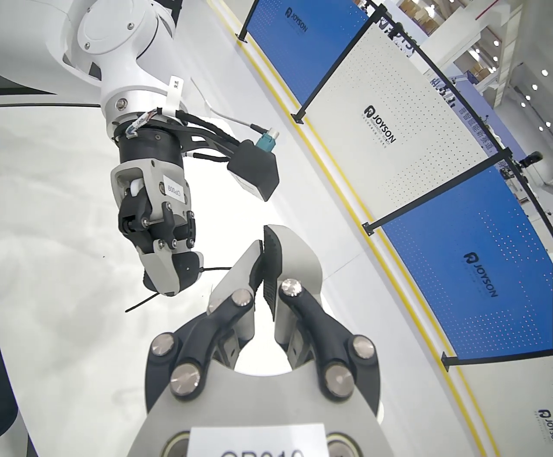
Operator: what is distance of the spot at [207, 33] to the camera
Give it in meters. Just the number.
Robot: 1.95
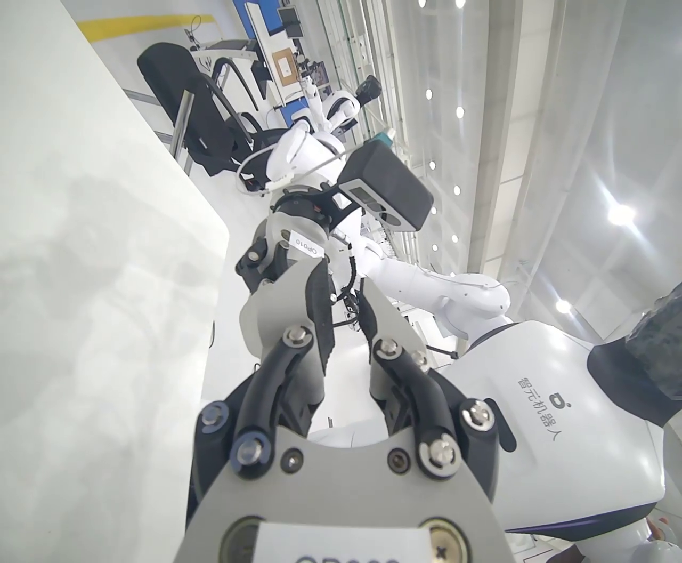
Operator: what is distance of the spot at [623, 236] to the camera
Give it in meters. Just the number.
Robot: 2.46
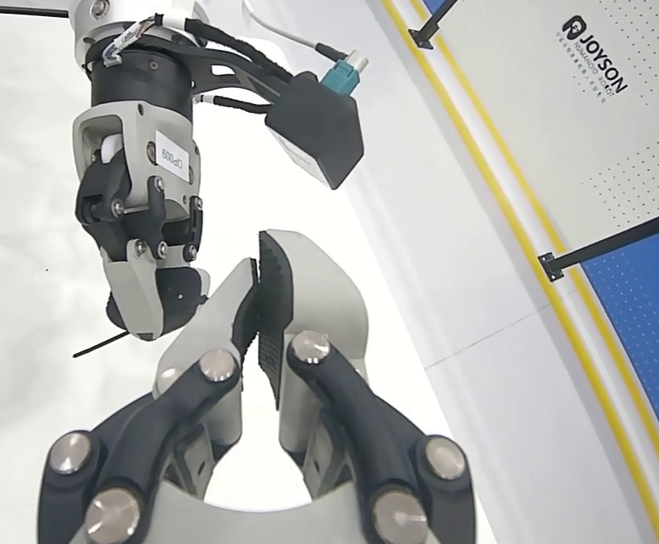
Operator: what is distance of the spot at [166, 264] to the camera
Give it in meters. Just the number.
Robot: 0.20
